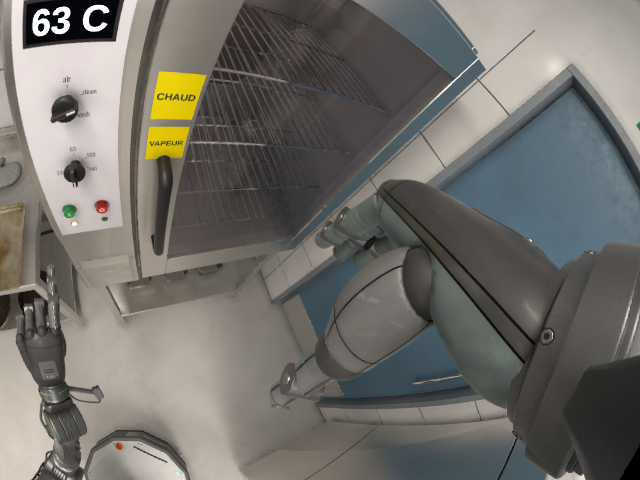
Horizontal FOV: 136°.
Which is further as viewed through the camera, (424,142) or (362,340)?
(424,142)

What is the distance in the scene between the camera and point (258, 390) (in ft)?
5.073

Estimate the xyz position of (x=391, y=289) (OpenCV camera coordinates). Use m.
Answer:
(0.024, 0.016, 0.086)

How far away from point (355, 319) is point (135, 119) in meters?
0.394

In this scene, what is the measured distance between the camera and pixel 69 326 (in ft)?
3.436

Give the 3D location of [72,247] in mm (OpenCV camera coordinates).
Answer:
(-569, 17, 433)

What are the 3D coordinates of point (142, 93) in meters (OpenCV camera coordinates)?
(-0.265, -0.219, 0.299)

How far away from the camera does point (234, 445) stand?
1268 millimetres

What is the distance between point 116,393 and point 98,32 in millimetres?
1701

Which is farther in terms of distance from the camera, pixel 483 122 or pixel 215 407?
pixel 215 407

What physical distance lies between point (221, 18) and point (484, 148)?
820mm

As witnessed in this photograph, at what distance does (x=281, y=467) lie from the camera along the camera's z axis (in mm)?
1052

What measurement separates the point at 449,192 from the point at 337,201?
0.431 metres

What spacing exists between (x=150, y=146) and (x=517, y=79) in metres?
0.985

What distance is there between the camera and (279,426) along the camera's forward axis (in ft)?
4.858

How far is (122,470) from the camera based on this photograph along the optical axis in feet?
2.278

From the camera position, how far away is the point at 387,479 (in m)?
0.690

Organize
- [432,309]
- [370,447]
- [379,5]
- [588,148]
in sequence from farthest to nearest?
[370,447]
[588,148]
[379,5]
[432,309]

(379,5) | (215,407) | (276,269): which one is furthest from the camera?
(276,269)

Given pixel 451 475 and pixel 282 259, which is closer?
pixel 451 475

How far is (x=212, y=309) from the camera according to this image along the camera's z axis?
65.19 inches

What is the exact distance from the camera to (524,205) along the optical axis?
0.704 metres

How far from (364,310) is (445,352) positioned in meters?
1.136
